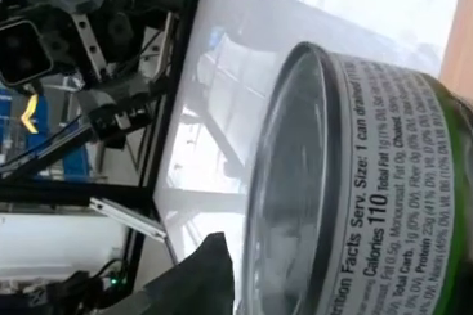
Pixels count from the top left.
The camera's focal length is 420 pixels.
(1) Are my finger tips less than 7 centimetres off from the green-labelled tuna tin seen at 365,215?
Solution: yes
